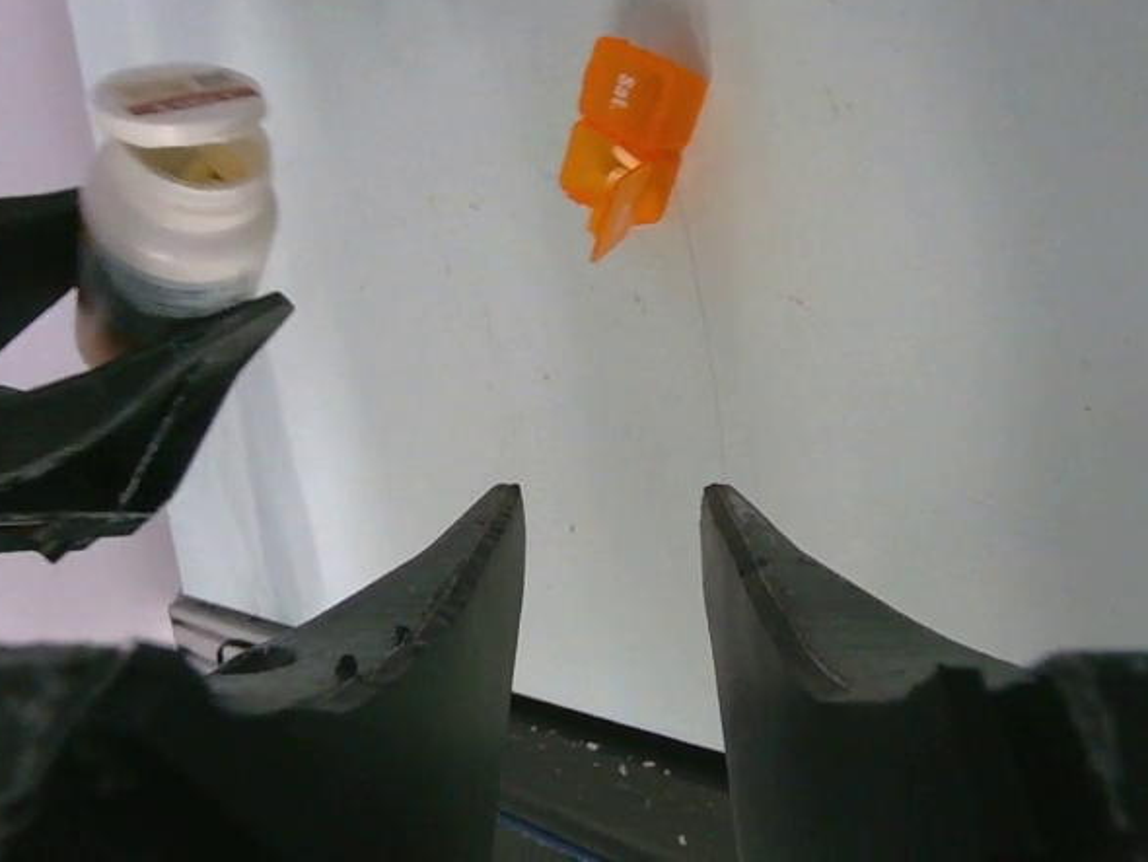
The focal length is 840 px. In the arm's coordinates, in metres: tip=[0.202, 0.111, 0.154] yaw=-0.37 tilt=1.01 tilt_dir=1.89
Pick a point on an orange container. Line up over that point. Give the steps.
Orange container: pixel (641, 88)
Going straight down, the gripper lands at: (953, 396)
Offset right in the image ≈ -0.099 m
Offset up in the image ≈ 0.096 m
Image right, in the arm's axes = (cos(yaw), sin(yaw)) = (cos(-0.37), sin(-0.37)) = (0.932, -0.362)
Image up, in the arm's axes = (-sin(yaw), cos(yaw)) = (0.362, 0.932)
Move = offset right * image right + offset up * image up = -0.099 * (0.932, -0.362) + 0.096 * (0.362, 0.932) = (-0.058, 0.125) m
New position = tip + move = (0.202, 0.111) + (-0.058, 0.125) = (0.144, 0.236) m
Length of the move = sqrt((-0.058)^2 + 0.125^2) = 0.138 m
Lined up before the move (within 0.02 m)? 0.138 >= 0.02, so no
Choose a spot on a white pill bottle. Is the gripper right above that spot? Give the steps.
White pill bottle: pixel (176, 185)
Going straight down, the gripper lands at: (953, 396)
Offset right in the image ≈ -0.124 m
Offset up in the image ≈ 0.059 m
Image right, in the arm's axes = (cos(yaw), sin(yaw)) = (cos(-0.37), sin(-0.37)) = (0.932, -0.362)
Image up, in the arm's axes = (-sin(yaw), cos(yaw)) = (0.362, 0.932)
Move = offset right * image right + offset up * image up = -0.124 * (0.932, -0.362) + 0.059 * (0.362, 0.932) = (-0.094, 0.100) m
New position = tip + move = (0.202, 0.111) + (-0.094, 0.100) = (0.108, 0.211) m
Length of the move = sqrt((-0.094)^2 + 0.100^2) = 0.137 m
Lined up (within 0.02 m)? 0.137 >= 0.02, so no
